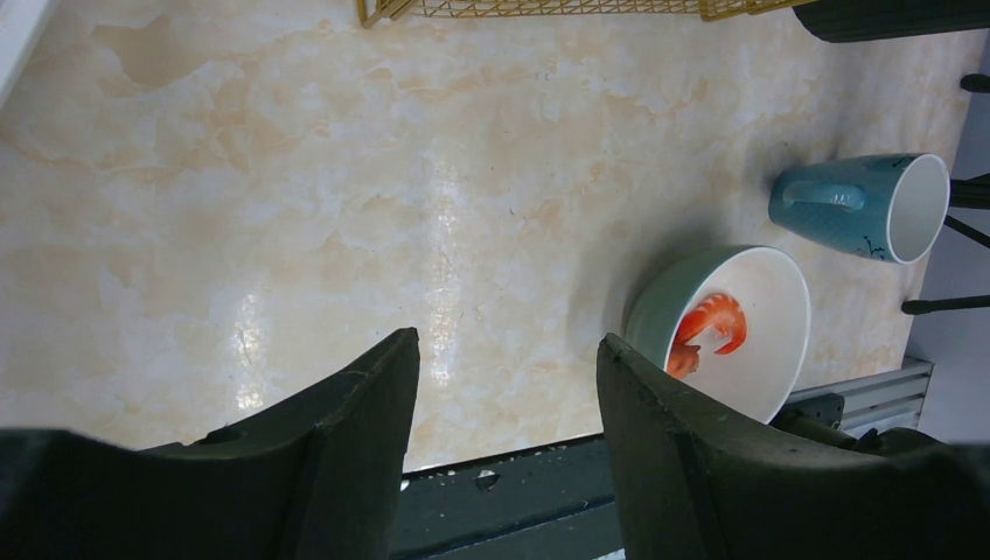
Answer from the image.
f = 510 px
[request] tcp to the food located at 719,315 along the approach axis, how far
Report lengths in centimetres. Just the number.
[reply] 16.3
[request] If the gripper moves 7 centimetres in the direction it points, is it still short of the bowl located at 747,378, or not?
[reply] yep
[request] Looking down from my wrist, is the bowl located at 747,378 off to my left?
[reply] nope
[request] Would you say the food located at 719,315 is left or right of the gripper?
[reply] right
